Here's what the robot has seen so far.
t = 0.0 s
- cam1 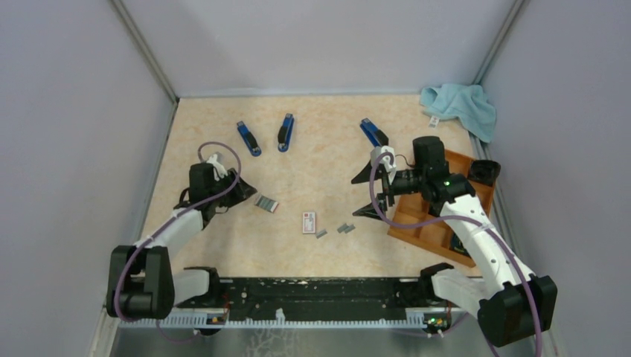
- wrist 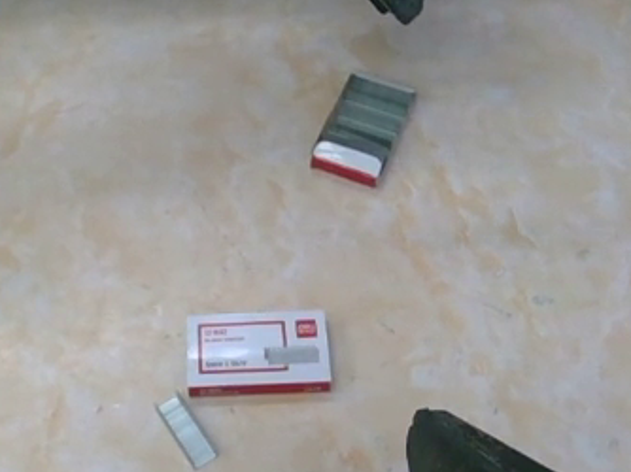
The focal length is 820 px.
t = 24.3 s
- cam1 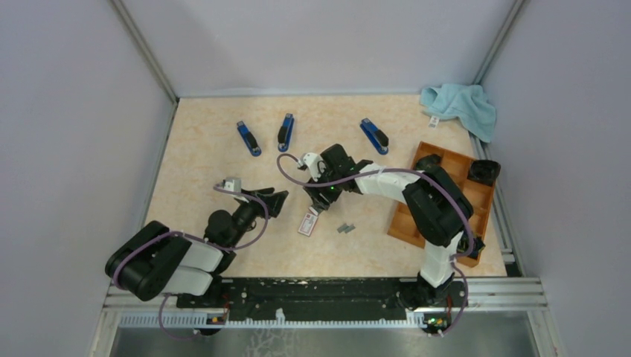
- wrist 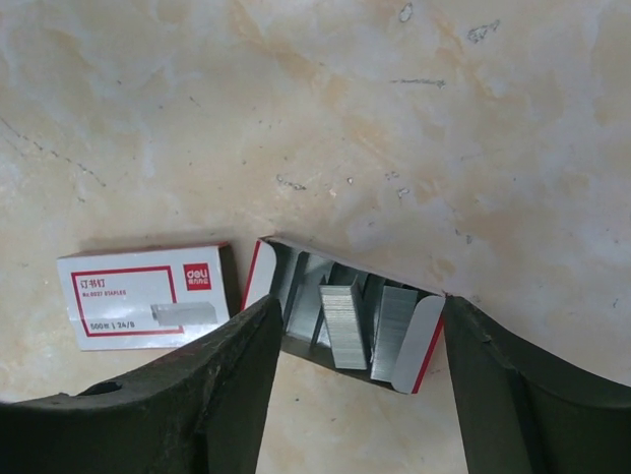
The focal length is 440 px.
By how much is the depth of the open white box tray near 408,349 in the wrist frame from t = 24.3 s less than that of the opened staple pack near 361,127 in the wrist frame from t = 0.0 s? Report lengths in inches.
11.9 inches.
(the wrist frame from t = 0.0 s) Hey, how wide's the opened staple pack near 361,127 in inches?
1.5 inches.
